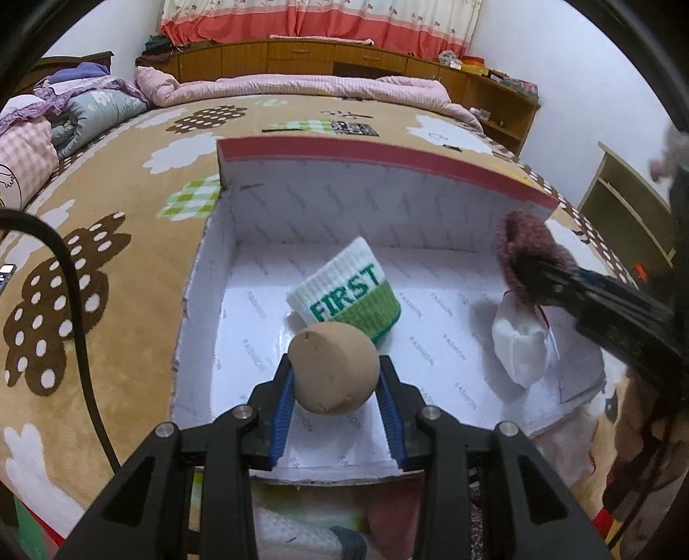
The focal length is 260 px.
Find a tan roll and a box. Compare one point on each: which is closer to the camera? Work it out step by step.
Tan roll: pixel (333, 374), depth ≈ 9.0 cm
Box: pixel (383, 157), depth ≈ 14.7 cm
Compare the depths: 9.0 < 14.7
Closer to the camera: tan roll
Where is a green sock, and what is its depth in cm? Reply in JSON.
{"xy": [349, 295], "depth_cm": 14.4}
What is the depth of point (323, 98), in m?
0.729
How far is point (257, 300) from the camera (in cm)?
17.4
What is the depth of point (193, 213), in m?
0.243
